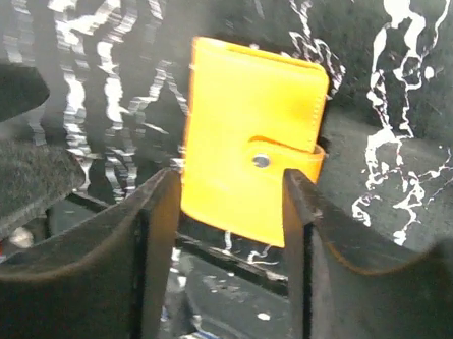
the card holder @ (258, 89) sideways distance from gripper: 1.2 cm right
gripper advance to level with the card holder: 7.9 cm
